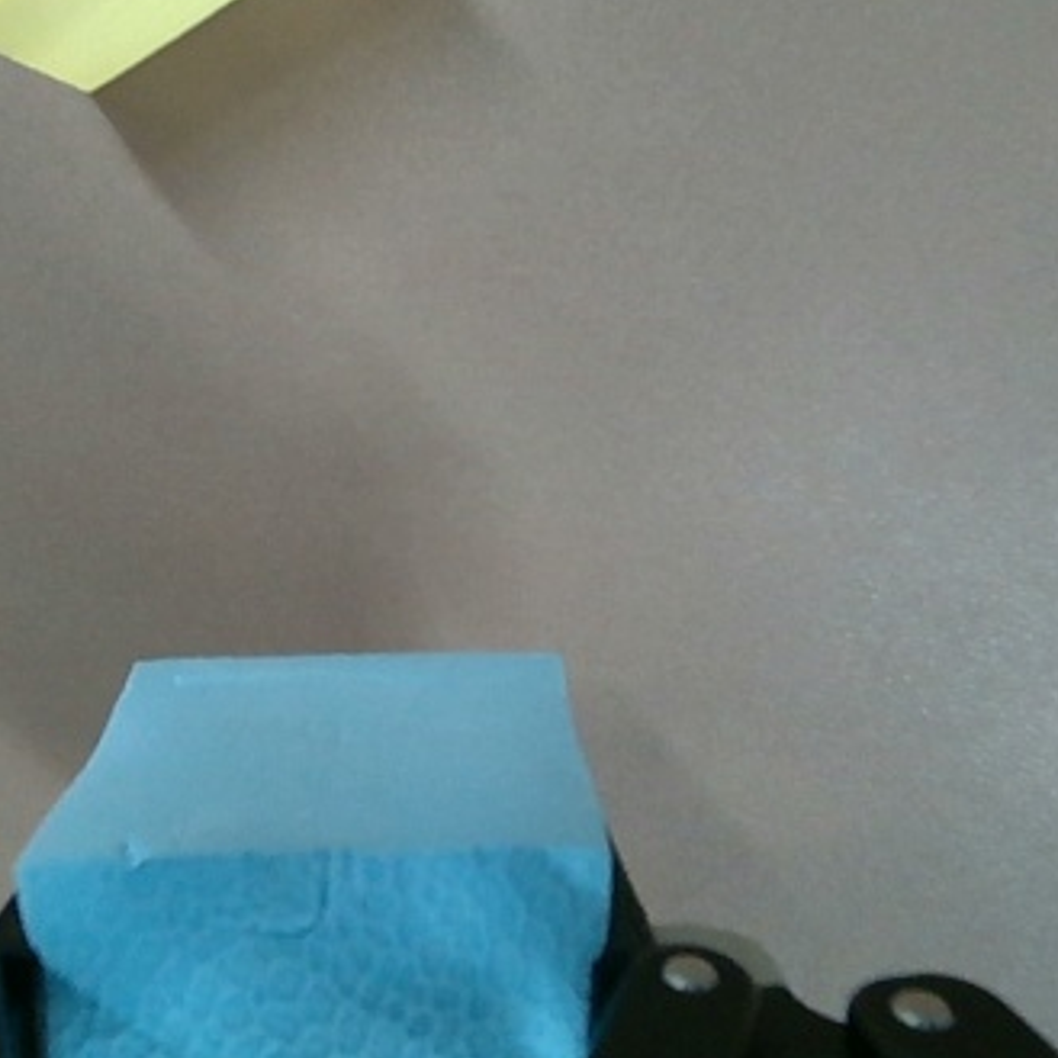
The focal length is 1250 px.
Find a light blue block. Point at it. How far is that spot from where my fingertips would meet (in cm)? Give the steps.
Where the fingertips would meet: pixel (340, 903), depth ~ 16.4 cm
Light blue block: pixel (313, 892), depth ~ 11.6 cm
Ahead = object depth - fingertip depth = 11.6 - 16.4 = -4.8 cm
Right of the fingertips ~ 0.1 cm
Down from the fingertips ~ -1.9 cm
Straight-line distance = sqrt(ahead**2 + right**2 + down**2) = sqrt((-4.8)**2 + 0.1**2 + (-1.9)**2) = 5.2 cm
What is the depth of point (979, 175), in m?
0.207
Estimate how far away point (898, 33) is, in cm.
20.5
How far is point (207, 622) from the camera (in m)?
0.226
